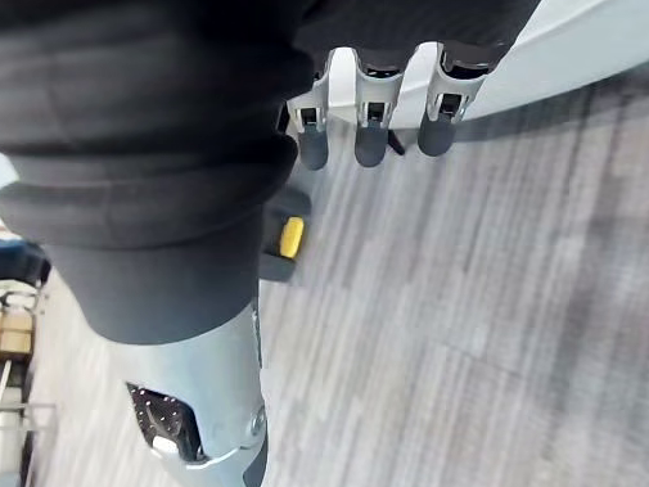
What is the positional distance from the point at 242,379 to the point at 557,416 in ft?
1.937

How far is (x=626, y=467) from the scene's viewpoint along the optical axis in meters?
0.473

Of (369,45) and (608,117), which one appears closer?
(369,45)

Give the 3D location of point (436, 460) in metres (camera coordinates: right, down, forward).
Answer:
(0.183, 0.357, 0.649)

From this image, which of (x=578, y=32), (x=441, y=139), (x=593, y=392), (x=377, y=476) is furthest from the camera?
(x=377, y=476)

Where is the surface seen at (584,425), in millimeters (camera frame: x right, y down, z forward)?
(337, 237, 516)

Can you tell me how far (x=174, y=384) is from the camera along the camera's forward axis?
0.250 ft

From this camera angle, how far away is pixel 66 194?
4.7 cm

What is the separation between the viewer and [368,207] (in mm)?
915

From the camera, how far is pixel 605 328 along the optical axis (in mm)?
525

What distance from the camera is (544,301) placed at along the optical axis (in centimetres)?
58.7

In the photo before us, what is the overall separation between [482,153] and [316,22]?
2.408ft

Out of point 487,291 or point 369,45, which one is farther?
point 487,291

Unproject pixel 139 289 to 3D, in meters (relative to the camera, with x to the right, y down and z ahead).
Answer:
(-0.029, 0.007, 0.059)

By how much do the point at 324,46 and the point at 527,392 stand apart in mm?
640

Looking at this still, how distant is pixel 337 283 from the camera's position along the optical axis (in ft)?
3.066

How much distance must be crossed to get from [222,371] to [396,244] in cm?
75.6

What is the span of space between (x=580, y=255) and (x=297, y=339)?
653 millimetres

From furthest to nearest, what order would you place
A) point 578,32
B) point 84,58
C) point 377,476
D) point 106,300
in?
point 377,476 → point 578,32 → point 106,300 → point 84,58

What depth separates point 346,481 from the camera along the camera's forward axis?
78.2 centimetres

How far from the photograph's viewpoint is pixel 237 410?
10.3cm

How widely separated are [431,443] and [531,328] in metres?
0.259

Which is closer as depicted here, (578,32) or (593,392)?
(578,32)
